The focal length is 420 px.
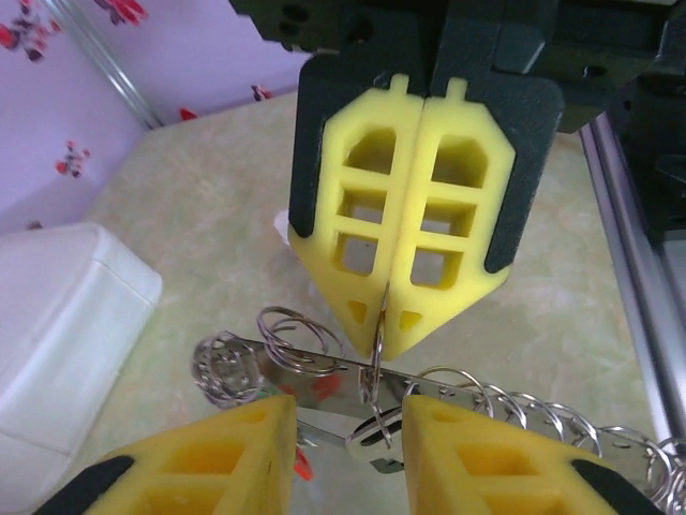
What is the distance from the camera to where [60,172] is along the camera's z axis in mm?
670

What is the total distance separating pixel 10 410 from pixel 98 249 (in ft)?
0.50

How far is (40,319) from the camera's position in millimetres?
363

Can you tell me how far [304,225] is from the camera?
0.10m

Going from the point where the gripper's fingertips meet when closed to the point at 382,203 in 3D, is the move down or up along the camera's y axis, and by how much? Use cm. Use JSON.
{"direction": "up", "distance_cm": 4.2}

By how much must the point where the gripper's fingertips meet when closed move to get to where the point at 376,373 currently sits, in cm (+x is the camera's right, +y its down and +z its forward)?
(0.8, 0.0, 1.3)

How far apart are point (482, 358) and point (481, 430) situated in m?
0.24

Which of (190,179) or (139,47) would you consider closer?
(190,179)

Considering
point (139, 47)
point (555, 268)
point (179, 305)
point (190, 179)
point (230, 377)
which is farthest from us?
point (139, 47)

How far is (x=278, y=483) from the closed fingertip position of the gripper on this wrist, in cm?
2.6

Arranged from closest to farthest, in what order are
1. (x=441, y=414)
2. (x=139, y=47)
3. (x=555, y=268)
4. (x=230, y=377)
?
(x=441, y=414), (x=230, y=377), (x=555, y=268), (x=139, y=47)

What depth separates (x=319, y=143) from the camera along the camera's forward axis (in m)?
0.09

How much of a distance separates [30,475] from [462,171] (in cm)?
42.1

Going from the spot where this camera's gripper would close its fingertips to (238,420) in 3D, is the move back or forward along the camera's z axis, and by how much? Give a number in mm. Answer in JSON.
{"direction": "back", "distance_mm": 18}

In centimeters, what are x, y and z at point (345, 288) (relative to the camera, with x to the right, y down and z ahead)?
(0.1, 0.7, 9.8)

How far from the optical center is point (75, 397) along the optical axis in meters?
0.37

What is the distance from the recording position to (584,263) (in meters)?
0.31

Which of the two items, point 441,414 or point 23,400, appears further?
point 23,400

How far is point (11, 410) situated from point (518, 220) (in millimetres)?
399

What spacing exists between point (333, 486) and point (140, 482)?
25.1 centimetres

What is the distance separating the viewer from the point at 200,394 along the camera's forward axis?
36.4 centimetres

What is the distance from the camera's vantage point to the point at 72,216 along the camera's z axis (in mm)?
680

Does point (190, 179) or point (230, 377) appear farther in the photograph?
point (190, 179)

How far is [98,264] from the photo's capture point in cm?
40.0

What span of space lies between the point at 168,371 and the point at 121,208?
13.88 inches

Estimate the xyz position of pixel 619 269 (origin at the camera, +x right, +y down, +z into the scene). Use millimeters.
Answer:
(201, 9, 305)

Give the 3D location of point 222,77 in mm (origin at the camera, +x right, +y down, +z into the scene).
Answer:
(-215, -320, 747)
